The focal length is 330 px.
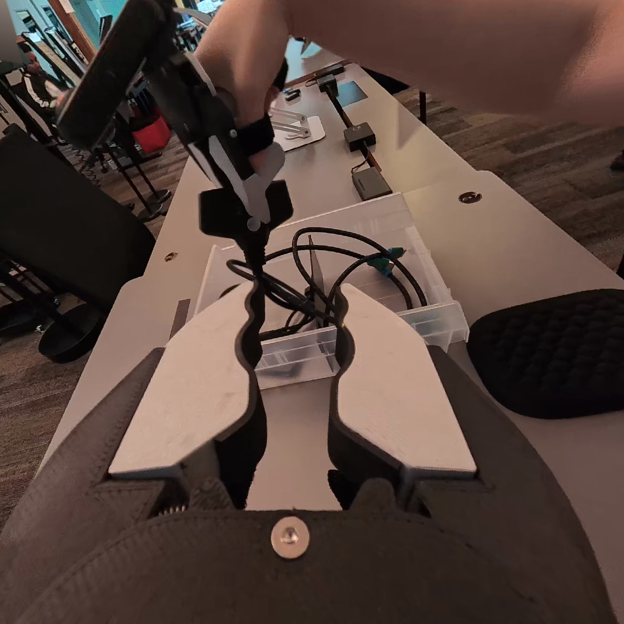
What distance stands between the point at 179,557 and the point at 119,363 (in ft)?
1.836

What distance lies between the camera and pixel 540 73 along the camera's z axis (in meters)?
0.248

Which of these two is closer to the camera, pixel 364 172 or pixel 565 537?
pixel 565 537

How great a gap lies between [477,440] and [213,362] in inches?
2.53

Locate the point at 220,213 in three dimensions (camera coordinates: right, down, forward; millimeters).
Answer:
(-89, -94, 311)

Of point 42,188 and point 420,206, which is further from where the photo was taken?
point 42,188

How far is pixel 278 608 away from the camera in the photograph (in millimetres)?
43

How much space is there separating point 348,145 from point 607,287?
2.337ft

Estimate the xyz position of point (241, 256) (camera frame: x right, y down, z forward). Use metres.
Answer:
(-0.110, -0.084, 0.495)

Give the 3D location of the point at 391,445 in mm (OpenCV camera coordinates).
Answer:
(16, 27, 68)

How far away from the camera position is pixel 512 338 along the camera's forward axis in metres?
0.352

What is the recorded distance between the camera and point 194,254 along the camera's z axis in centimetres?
74.5

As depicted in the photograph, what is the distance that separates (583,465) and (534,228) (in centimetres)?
32.4

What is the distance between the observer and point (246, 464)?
2.91 inches

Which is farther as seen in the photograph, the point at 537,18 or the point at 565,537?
the point at 537,18

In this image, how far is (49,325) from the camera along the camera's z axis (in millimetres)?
1983

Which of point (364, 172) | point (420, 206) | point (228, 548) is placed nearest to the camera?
point (228, 548)

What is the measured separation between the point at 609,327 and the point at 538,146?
2.011 m

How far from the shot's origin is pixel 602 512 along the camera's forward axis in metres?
0.260

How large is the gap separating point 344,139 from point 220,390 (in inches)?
39.66

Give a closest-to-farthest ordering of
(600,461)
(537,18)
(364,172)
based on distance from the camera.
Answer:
(537,18)
(600,461)
(364,172)

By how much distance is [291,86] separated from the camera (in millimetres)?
1514

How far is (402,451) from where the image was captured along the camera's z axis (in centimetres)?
6.7
